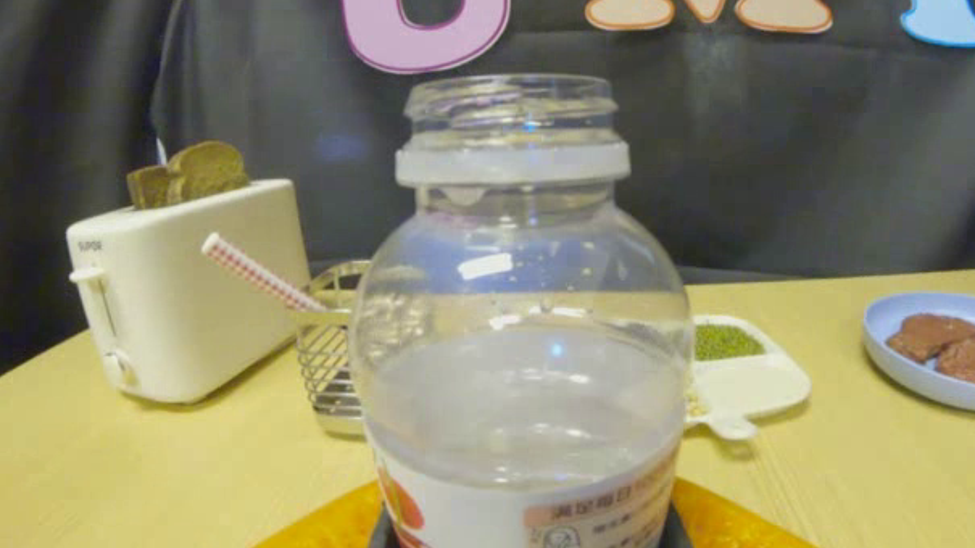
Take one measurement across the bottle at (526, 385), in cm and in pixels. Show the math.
Physical size ≈ 5.9 cm
Edges: (356, 385), (687, 385)
Apparent size = 687 − 356 = 331 px
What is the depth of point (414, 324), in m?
0.09
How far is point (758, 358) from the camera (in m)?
0.29
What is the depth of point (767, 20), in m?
0.55
